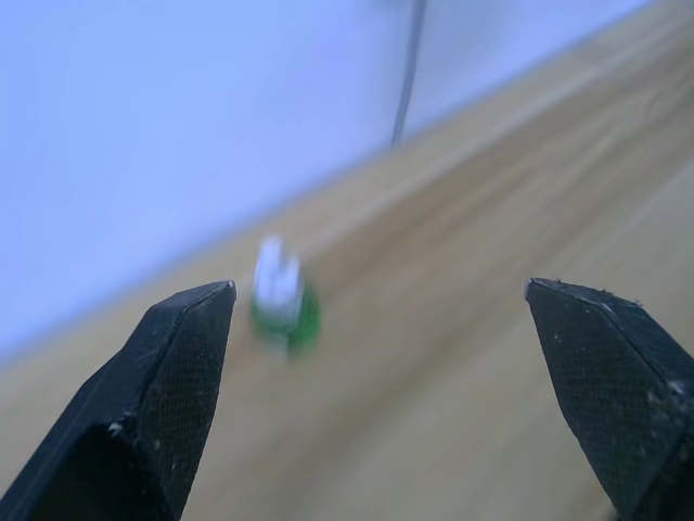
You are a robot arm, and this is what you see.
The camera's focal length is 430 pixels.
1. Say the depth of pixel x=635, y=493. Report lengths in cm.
6
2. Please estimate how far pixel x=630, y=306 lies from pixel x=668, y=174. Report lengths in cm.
37
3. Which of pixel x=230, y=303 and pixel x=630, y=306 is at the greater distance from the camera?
pixel x=230, y=303
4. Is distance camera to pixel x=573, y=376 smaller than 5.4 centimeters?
nope
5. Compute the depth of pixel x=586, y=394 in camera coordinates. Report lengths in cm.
8
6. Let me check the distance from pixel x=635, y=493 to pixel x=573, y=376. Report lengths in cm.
2
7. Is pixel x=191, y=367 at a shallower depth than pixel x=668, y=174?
yep
